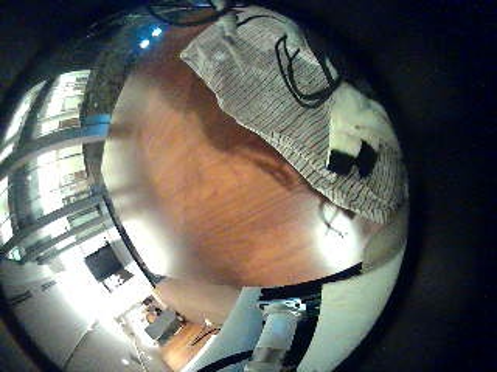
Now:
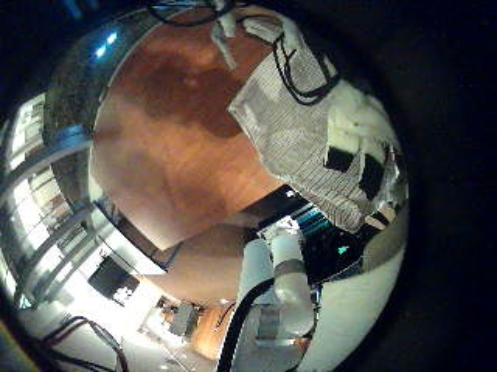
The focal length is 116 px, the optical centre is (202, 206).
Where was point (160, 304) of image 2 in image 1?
[146, 302]
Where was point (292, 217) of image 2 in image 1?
[301, 300]
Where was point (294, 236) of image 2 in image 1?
[295, 318]
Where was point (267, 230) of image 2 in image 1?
[269, 304]
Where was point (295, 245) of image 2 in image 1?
[290, 331]
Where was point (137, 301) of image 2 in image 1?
[125, 291]
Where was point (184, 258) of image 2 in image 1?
hidden
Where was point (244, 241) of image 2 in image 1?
hidden
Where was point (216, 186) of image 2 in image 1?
[217, 253]
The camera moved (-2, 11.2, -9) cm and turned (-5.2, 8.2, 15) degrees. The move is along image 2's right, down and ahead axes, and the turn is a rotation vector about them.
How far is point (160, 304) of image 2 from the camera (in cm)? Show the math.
Match in image 1: (146, 302)
Lens distortion: too large to triangulate
Depth by eye ~ 561.3 cm
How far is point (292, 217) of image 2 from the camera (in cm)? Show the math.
Match in image 1: (301, 300)
Lens distortion: too large to triangulate
Depth by eye ~ 31.9 cm
